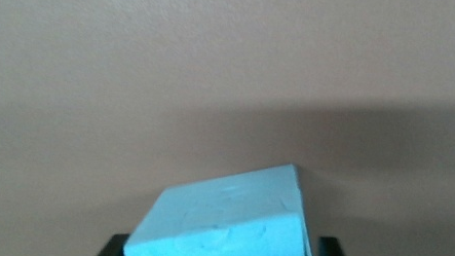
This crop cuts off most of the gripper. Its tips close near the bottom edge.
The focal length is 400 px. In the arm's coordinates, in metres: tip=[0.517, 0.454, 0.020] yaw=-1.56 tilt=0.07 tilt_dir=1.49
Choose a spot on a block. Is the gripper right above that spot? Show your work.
Block: at (218, 254)
Spot straight below the gripper: (228, 252)
Gap right in the image ≈ 0.000 m
Gap up in the image ≈ 0.014 m
Image right, in the arm's axes = (cos(yaw), sin(yaw)) = (cos(-1.56), sin(-1.56)) = (0.011, -1.000)
Image up, in the arm's axes = (-sin(yaw), cos(yaw)) = (1.000, 0.011)
Move = gap right × image right + gap up × image up = 0.000 × (0.011, -1.000) + 0.014 × (1.000, 0.011) = (0.014, 0.000) m
New position = tip + move = (0.517, 0.454) + (0.014, 0.000) = (0.531, 0.454) m
Distance to move = √(0.014² + 0.000²) = 0.014 m
Lined up (within 0.02 m)? 0.014 < 0.02, so yes
